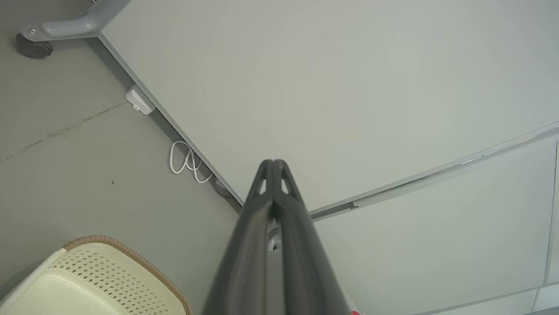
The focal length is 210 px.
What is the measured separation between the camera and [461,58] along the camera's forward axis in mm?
594

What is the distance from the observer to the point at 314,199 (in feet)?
2.922

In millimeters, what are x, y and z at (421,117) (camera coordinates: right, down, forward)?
(462, -108, 689)

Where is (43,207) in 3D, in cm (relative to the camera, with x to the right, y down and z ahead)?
(-46.7, 11.3, 39.3)

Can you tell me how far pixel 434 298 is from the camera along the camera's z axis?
4.003 ft

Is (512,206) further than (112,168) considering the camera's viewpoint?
Yes

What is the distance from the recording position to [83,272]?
374 mm

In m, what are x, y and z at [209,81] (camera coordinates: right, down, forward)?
(-0.218, -0.214, 0.659)

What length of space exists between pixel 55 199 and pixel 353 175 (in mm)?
847

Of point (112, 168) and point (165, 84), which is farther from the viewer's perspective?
point (165, 84)

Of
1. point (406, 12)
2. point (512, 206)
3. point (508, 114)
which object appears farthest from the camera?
point (512, 206)

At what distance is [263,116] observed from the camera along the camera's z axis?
71.1cm

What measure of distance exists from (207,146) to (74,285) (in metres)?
0.501

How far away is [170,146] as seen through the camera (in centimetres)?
77.5

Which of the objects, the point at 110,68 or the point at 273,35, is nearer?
the point at 273,35

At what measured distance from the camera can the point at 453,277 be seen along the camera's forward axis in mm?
1102

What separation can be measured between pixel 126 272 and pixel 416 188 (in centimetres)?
94.2

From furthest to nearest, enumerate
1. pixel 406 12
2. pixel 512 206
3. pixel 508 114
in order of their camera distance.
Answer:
1. pixel 512 206
2. pixel 508 114
3. pixel 406 12

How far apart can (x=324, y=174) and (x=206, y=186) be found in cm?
47.3

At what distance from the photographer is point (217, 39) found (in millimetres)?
598

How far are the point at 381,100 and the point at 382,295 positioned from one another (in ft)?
3.911

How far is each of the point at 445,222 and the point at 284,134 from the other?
81.6 cm

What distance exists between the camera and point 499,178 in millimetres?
779
